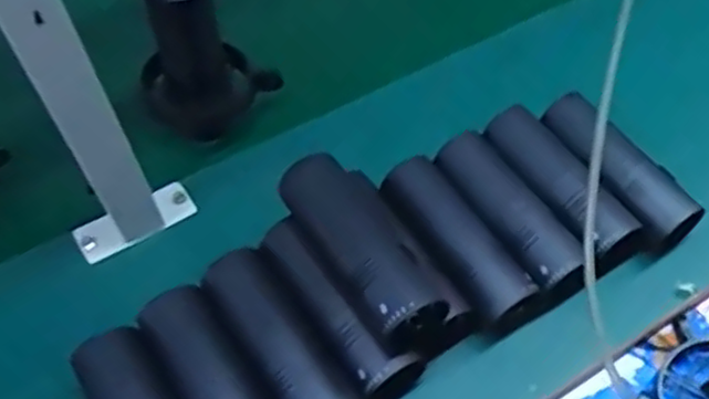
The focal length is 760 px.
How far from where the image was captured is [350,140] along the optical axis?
770 mm

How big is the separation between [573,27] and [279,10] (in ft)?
1.085

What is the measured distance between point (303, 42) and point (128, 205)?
1.032 feet

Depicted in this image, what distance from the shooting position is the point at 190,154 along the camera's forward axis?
0.753m

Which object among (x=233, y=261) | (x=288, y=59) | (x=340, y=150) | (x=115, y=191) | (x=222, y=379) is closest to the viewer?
(x=222, y=379)

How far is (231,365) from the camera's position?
1.850ft

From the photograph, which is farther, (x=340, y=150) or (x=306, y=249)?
(x=340, y=150)

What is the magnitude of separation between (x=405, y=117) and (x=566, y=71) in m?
0.196

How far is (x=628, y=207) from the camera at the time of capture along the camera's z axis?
0.618m

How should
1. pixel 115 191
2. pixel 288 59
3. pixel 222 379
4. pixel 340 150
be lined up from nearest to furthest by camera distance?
pixel 222 379 < pixel 115 191 < pixel 340 150 < pixel 288 59

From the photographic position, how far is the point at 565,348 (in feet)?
1.963

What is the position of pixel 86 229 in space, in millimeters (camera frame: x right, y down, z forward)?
(-230, 27, 684)

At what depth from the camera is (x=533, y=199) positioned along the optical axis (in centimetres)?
63.6

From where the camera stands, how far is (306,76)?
945 millimetres

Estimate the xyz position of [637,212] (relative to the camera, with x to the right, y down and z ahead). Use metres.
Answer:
(0.236, 0.011, 0.617)

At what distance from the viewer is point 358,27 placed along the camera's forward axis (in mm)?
961

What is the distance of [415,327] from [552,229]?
0.527 feet

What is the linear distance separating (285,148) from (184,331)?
0.208 meters

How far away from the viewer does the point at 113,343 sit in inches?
22.41

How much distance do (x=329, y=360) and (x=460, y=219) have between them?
0.541 feet

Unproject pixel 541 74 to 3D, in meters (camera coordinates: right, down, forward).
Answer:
(0.204, -0.136, 0.825)

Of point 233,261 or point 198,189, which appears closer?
point 233,261
